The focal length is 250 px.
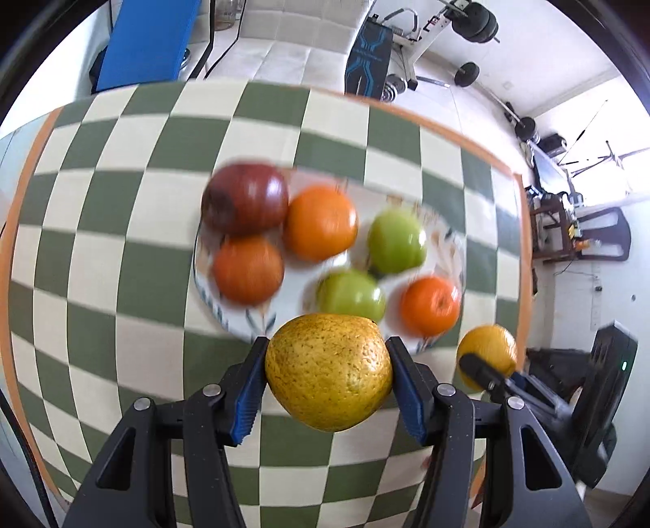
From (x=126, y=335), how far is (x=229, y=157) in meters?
0.212

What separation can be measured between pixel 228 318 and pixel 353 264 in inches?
5.08

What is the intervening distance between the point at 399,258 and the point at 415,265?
20 mm

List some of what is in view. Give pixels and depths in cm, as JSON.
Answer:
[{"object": "speckled yellow citrus", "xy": [328, 371], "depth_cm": 8.4}, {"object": "white patterned plate", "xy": [442, 235], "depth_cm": 26.7}]

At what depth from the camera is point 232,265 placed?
0.170 meters

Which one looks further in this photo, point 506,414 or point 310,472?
point 310,472

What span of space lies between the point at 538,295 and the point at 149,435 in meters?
2.332

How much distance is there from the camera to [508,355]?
0.170 metres

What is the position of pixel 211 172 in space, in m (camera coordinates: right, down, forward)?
(-0.118, -0.105, 0.219)

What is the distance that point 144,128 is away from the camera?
0.638ft

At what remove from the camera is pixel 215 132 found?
8.68 inches

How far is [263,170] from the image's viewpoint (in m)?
0.160

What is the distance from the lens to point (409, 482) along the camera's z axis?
266 millimetres

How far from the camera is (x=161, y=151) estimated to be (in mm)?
202

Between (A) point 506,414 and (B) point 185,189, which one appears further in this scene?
(B) point 185,189

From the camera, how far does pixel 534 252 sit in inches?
57.57

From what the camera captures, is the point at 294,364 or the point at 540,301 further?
the point at 540,301

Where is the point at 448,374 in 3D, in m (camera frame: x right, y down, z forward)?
(0.164, 0.133, 0.288)
